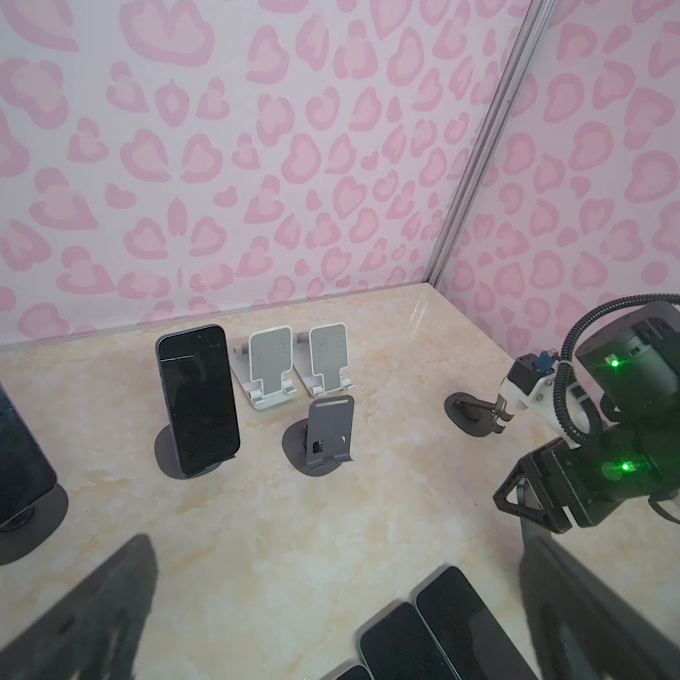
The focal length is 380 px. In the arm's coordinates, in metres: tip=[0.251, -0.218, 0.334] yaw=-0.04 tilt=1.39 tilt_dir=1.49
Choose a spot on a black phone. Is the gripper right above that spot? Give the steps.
Black phone: at (482, 653)
Where the gripper would land: below the picture
Offset right in the picture ~ 0.226 m
Offset up in the picture ~ 0.079 m
Picture right, in the arm's axes = (cos(yaw), sin(yaw)) = (cos(-0.04), sin(-0.04)) = (0.999, -0.040)
Picture up, in the arm's axes = (-sin(yaw), cos(yaw)) = (0.040, 0.999)
Move = offset right * picture right + offset up * picture up = 0.226 * (0.999, -0.040) + 0.079 * (0.040, 0.999) = (0.229, 0.070) m
Target = tip + move = (0.251, -0.218) + (0.229, 0.070) = (0.480, -0.148) m
Distance to move = sqrt(0.229**2 + 0.070**2) = 0.239 m
Lined up (within 0.02 m)? 0.239 >= 0.02, so no
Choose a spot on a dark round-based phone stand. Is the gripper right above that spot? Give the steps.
Dark round-based phone stand: at (6, 544)
Where the gripper would land: below the picture
Offset right in the picture ~ -0.240 m
Offset up in the picture ~ 0.136 m
Picture right, in the arm's axes = (cos(yaw), sin(yaw)) = (cos(-0.04), sin(-0.04)) = (0.999, -0.040)
Picture up, in the arm's axes = (-sin(yaw), cos(yaw)) = (0.040, 0.999)
Move = offset right * picture right + offset up * picture up = -0.240 * (0.999, -0.040) + 0.136 * (0.040, 0.999) = (-0.234, 0.145) m
Target = tip + move = (0.251, -0.218) + (-0.234, 0.145) = (0.017, -0.073) m
Distance to move = sqrt((-0.234)**2 + 0.145**2) = 0.275 m
Lined up (within 0.02 m)? 0.275 >= 0.02, so no
